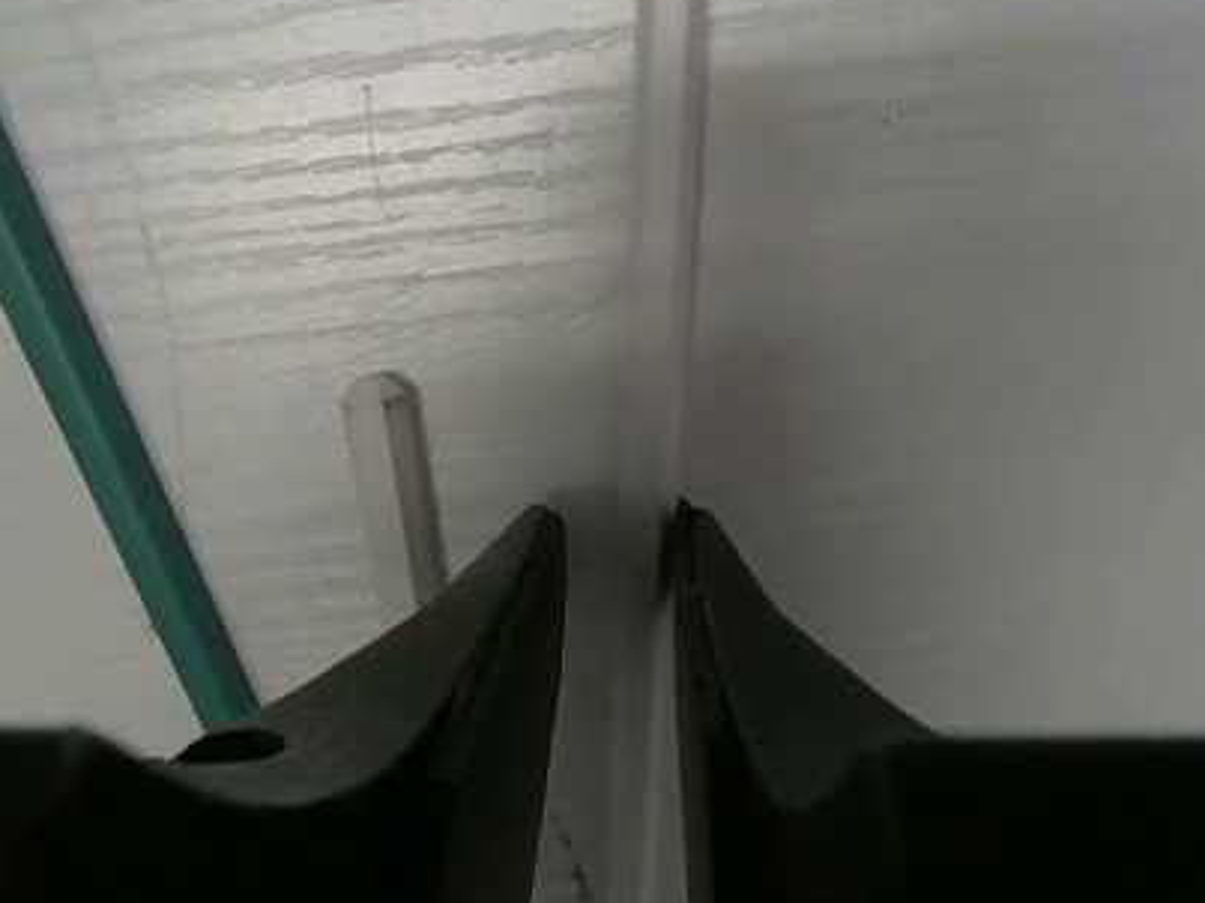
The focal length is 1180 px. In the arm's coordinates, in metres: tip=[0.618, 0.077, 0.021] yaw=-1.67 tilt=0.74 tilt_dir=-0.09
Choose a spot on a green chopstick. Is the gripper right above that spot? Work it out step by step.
Green chopstick: at (55, 357)
Going straight down, the gripper lands at: (618, 532)
Gap right in the image ≈ -0.070 m
Gap up in the image ≈ 0.022 m
Image right, in the arm's axes = (cos(yaw), sin(yaw)) = (cos(-1.67), sin(-1.67)) = (-0.099, -0.995)
Image up, in the arm's axes = (-sin(yaw), cos(yaw)) = (0.995, -0.099)
Move = gap right * image right + gap up * image up = -0.070 * (-0.099, -0.995) + 0.022 * (0.995, -0.099) = (0.029, 0.067) m
Goal = tip + move = (0.618, 0.077) + (0.029, 0.067) = (0.647, 0.144) m
Distance to move = sqrt(0.029^2 + 0.067^2) = 0.073 m
Lined up (within 0.02 m)? 0.073 >= 0.02, so no
